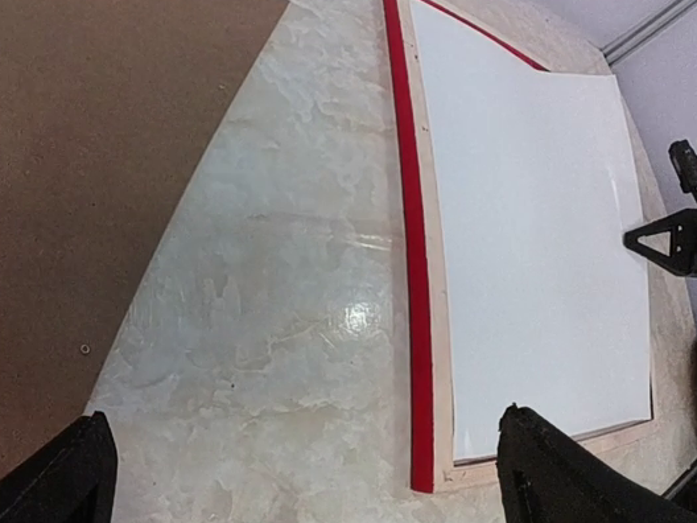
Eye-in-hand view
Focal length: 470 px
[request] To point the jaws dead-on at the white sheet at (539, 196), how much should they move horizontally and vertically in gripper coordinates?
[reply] Move 8.8 inches right and 2.8 inches down.
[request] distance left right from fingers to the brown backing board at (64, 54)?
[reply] About 5.6 inches left, I think.
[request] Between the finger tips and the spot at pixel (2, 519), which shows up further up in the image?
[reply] The finger tips are further up in the image.
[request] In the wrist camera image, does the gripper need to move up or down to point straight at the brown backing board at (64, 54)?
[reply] Direction: up.
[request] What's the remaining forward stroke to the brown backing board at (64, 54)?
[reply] About 7.9 inches.
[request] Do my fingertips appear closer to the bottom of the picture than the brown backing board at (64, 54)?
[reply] Yes.
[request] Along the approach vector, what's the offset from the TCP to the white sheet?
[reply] Something like 11.6 inches.
